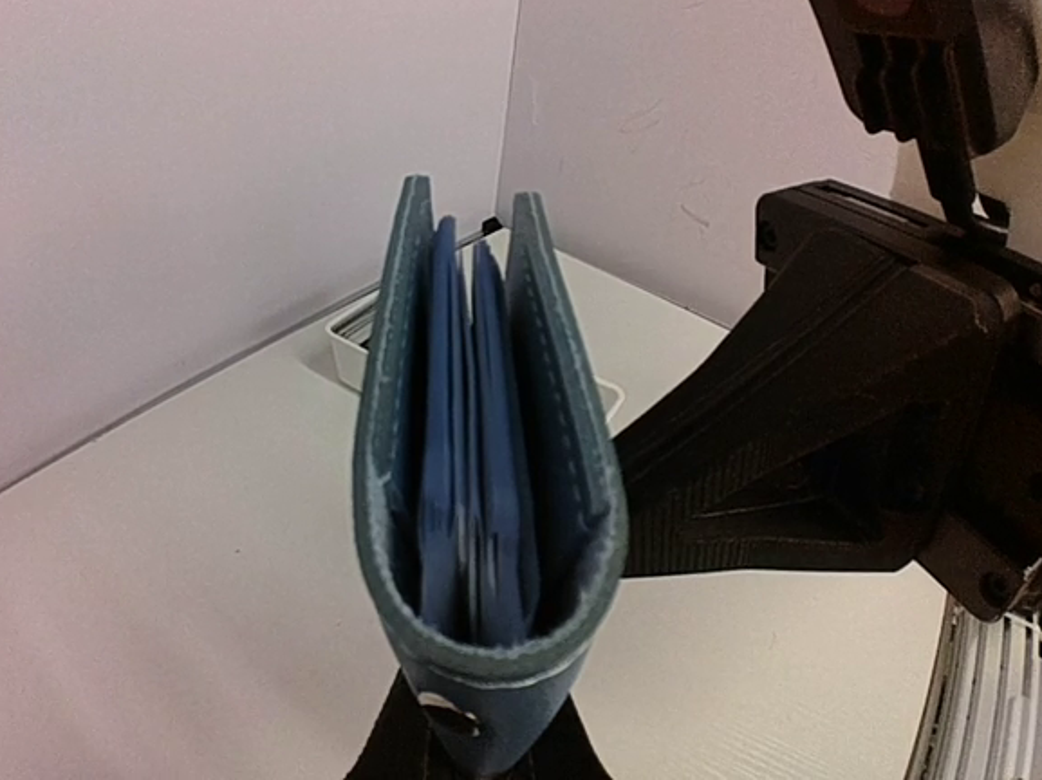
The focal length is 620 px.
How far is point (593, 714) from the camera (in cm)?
34.8
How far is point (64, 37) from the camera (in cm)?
35.6
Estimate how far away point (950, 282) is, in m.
0.09
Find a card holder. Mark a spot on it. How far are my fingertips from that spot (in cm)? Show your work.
Where the fingertips would meet: pixel (476, 654), depth ≈ 9.3 cm
Card holder: pixel (488, 681), depth ≈ 4.6 cm
Ahead = object depth − fingertip depth = 4.6 − 9.3 = -4.7 cm
Right of the fingertips ≈ 0.1 cm
Down from the fingertips ≈ -2.4 cm
Total distance = √(ahead² + right² + down²) = √((-4.7)² + 0.1² + (-2.4)²) = 5.3 cm
